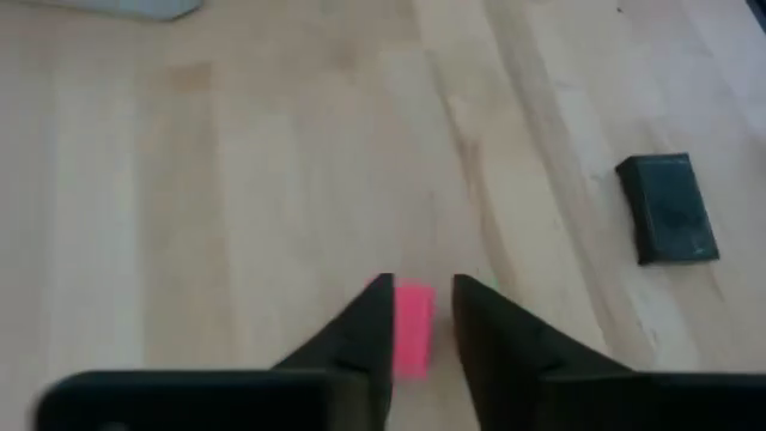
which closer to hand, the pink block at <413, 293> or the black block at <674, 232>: The pink block
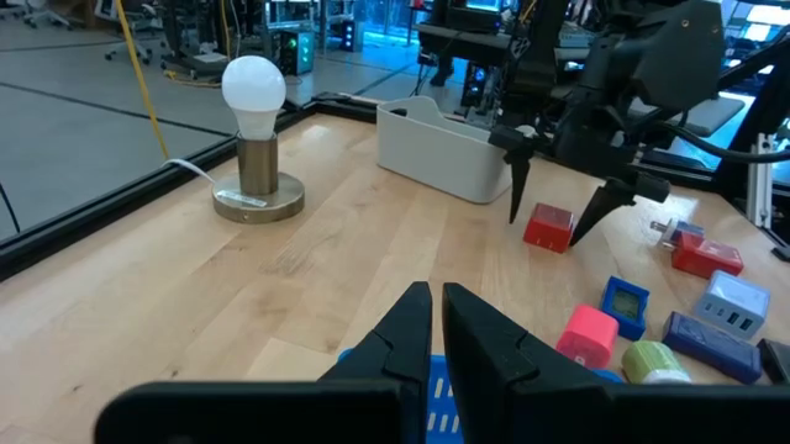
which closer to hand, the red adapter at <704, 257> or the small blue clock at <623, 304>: The small blue clock
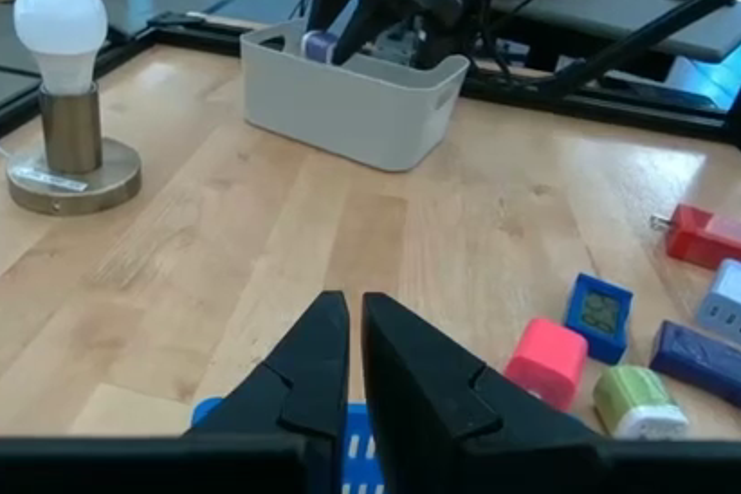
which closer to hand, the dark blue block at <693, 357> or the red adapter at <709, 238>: The dark blue block
